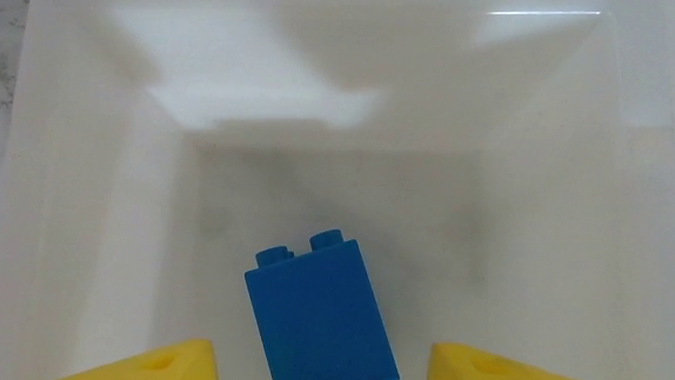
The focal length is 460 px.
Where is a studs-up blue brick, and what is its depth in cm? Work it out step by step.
Pixel: (328, 353)
Opposite edges: (261, 336), (375, 303)
Size in pixels = √((375 − 261)² + (336 − 303)²) = 119 px
Actual size ≈ 3.1 cm
Distance from the camera = focal length × actual size / size in pixels = 460 × 3.1 / 119 = 12.0 cm
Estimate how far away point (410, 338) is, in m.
0.15
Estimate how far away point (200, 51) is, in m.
0.10
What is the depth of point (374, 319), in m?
0.12
